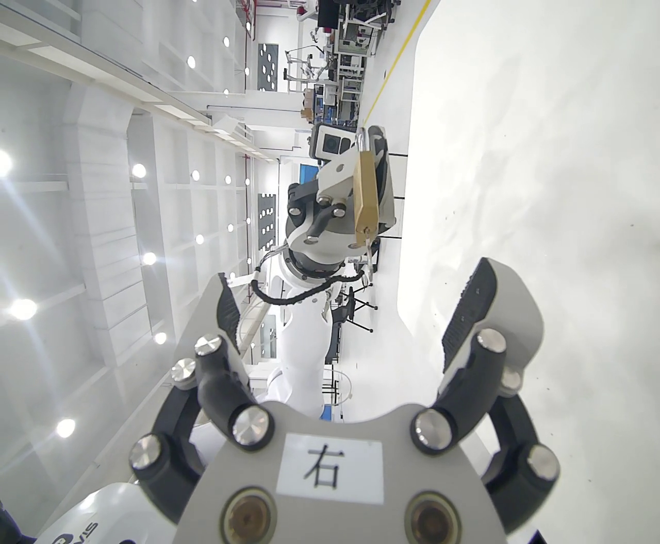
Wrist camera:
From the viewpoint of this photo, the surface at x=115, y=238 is three hundred sixty-seven centimetres away.
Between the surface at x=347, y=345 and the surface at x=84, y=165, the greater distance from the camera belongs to the surface at x=347, y=345.
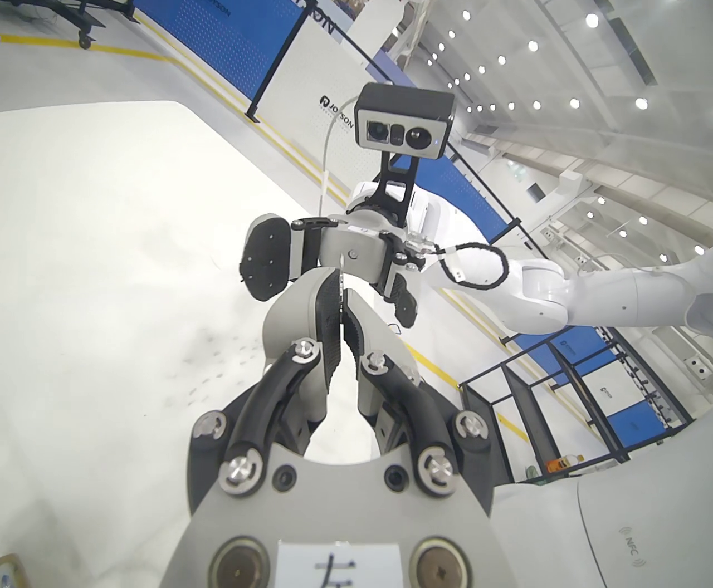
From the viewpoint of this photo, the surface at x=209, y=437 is six centimetres away.
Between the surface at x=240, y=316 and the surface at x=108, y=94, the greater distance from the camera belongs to the surface at x=108, y=94.
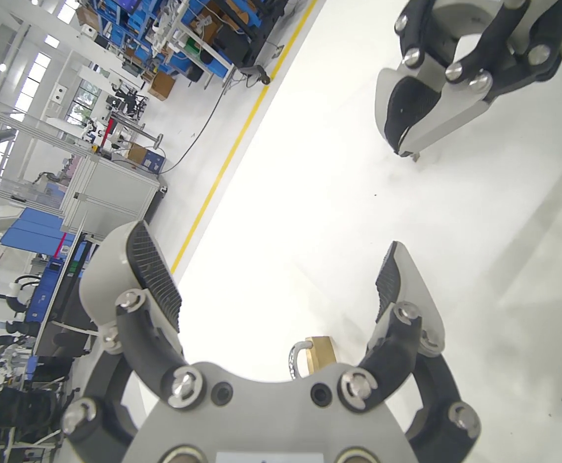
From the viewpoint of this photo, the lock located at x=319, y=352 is twenty-two centimetres away.
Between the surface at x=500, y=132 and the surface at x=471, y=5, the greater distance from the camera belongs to the surface at x=500, y=132.
